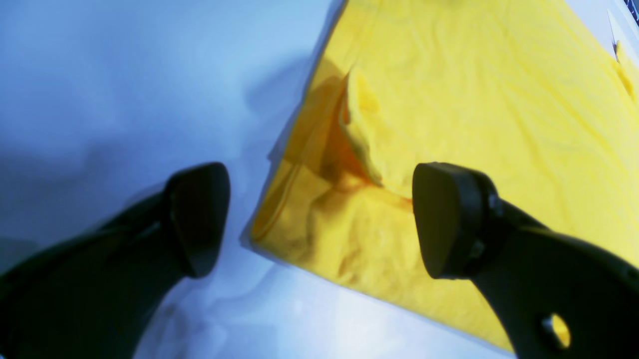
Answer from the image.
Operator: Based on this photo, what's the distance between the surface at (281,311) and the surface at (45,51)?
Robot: 14.5 cm.
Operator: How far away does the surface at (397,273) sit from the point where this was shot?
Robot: 14.6 cm.
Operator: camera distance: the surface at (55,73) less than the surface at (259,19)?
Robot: Yes.
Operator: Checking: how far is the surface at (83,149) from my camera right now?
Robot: 10.5 cm.
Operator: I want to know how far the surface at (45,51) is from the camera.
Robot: 10.5 cm.
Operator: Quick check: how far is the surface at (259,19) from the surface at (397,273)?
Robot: 15.3 cm.
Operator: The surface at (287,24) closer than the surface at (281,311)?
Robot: No.
